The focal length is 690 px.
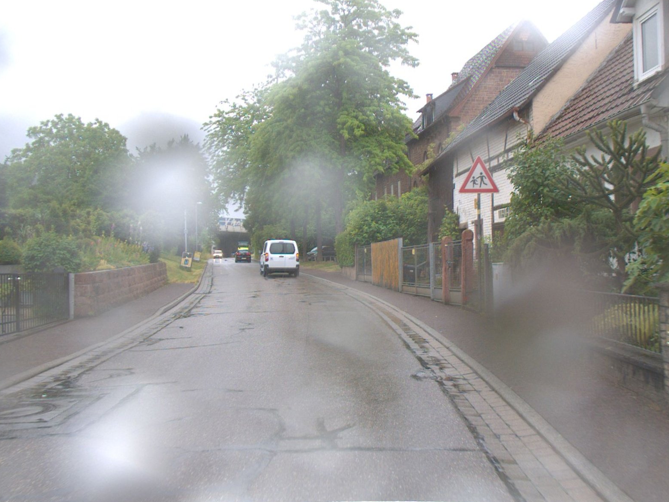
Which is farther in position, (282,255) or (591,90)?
(282,255)

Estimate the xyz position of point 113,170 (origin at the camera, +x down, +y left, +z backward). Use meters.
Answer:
(-3.81, 10.97, -34.74)

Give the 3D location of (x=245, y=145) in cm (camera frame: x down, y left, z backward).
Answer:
(-952, 838, -6568)

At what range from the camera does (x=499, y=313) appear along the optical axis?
11.4m

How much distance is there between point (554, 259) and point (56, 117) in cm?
6999

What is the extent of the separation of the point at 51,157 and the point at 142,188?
37.0 metres

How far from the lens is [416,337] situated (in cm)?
1127

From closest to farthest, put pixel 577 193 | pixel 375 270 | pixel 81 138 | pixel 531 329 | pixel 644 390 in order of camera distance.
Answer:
pixel 644 390
pixel 577 193
pixel 531 329
pixel 375 270
pixel 81 138

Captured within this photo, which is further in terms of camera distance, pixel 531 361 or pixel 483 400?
pixel 531 361

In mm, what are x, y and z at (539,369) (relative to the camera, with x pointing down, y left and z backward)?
(1300, -2363, -7861)

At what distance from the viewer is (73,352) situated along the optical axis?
10.6m

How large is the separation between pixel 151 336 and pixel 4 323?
251cm

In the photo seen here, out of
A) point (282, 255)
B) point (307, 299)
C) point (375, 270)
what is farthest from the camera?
point (282, 255)

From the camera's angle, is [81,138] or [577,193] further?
[81,138]

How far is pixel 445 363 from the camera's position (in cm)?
909

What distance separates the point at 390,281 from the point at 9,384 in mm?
16573

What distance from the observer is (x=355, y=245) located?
30.4 m

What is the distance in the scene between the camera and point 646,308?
658cm

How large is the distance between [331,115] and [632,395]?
36.4m

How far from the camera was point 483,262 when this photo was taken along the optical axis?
14.1 metres

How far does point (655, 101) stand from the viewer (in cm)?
1127

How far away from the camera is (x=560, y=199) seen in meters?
11.2

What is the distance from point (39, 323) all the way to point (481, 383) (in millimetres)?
9790
